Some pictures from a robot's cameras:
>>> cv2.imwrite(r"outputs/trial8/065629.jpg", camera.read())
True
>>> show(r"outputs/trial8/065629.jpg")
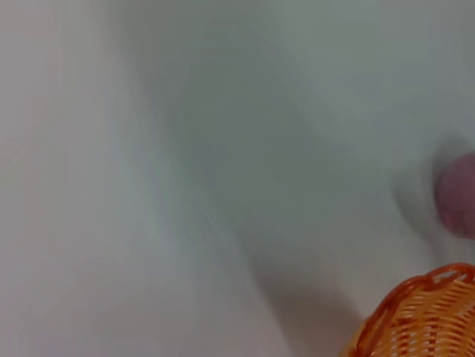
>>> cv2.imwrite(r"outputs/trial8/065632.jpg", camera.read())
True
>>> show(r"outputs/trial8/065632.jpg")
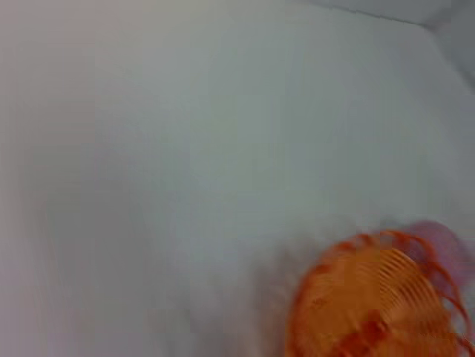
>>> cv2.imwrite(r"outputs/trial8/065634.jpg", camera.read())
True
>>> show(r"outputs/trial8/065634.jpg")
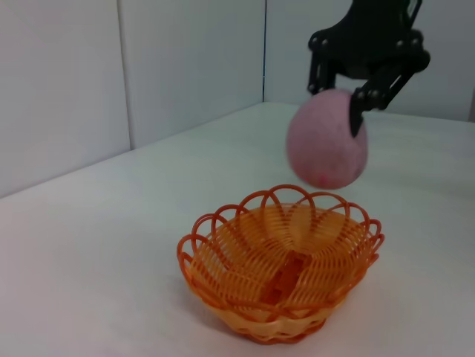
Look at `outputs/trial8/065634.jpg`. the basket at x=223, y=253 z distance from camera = 341 millimeters.
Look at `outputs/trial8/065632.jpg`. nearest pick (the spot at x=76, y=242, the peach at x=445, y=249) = The spot at x=76, y=242.
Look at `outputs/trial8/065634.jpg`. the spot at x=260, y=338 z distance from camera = 279 millimeters.
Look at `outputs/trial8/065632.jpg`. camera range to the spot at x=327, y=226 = 353 millimeters.
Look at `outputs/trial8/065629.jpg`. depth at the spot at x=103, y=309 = 240 millimeters.
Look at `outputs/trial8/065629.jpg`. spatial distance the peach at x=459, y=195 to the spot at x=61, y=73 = 272 millimeters.
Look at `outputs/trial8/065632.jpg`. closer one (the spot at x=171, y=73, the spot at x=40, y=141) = The spot at x=40, y=141.
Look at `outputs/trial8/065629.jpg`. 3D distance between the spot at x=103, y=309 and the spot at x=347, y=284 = 156 millimeters.
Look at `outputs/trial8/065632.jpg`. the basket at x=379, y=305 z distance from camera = 312 millimeters.
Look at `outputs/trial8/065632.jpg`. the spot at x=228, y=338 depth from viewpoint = 259 millimeters.
